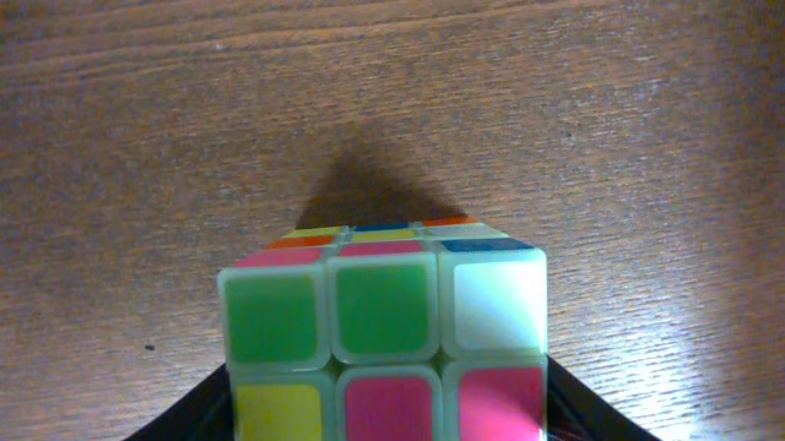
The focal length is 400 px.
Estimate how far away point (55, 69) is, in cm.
12.5
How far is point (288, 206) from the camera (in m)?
0.13
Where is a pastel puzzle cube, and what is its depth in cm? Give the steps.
Position in the image: (271, 286)
Edge pixels: (222, 312), (327, 307)
Size in pixels = sqrt((327 - 222)^2 + (312 - 307)^2) = 105 px
Physical size: about 1.8 cm
Distance = focal length * physical size / size in pixels = 400 * 1.8 / 105 = 6.9 cm
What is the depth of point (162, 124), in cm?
12.5
